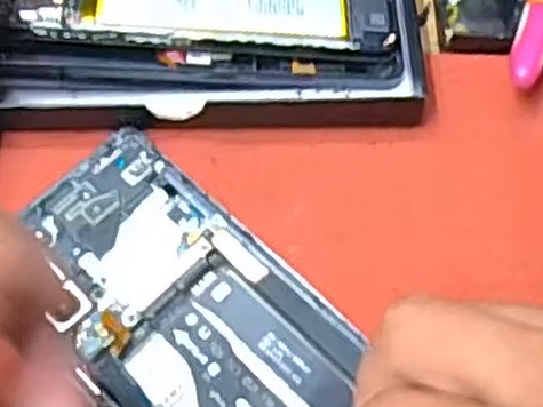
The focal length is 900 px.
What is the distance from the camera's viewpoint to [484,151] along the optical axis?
0.326 m

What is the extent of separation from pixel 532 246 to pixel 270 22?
121mm

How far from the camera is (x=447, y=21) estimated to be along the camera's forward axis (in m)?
0.347

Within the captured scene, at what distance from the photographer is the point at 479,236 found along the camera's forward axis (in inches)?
12.31

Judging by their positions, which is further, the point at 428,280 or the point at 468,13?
the point at 468,13

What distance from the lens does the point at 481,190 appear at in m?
0.320

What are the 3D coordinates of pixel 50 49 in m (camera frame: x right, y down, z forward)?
(-0.079, -0.055, 0.315)

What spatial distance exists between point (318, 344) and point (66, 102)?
0.126 m

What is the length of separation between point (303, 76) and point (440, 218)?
0.072 metres

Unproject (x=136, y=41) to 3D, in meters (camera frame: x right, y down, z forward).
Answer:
(-0.049, -0.059, 0.319)

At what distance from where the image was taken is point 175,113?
315mm

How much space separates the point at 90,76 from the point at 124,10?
0.027 meters

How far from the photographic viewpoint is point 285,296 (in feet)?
0.962

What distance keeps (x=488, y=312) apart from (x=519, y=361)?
0.018 meters

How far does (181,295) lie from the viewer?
29.2 centimetres

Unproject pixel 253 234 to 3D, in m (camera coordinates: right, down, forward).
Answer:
(-0.006, 0.010, 0.305)

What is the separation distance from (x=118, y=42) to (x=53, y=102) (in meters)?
0.032

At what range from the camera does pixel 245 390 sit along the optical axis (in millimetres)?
279

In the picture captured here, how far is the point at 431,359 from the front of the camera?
0.737ft
